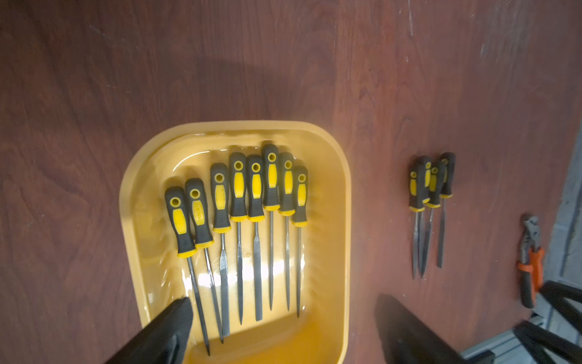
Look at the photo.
- Depth to point 105,23, please.
[A] 15.7 cm
[B] 50.3 cm
[C] 28.1 cm
[D] 89.8 cm
- A
- Depth to point 386,170, please.
[A] 28.0 cm
[B] 16.8 cm
- A
- Depth to point 491,280, please.
[A] 42.0 cm
[B] 16.5 cm
[C] 26.3 cm
[D] 10.4 cm
- A
- Depth to point 197,44, please.
[A] 18.1 cm
[B] 49.2 cm
[C] 29.8 cm
- A
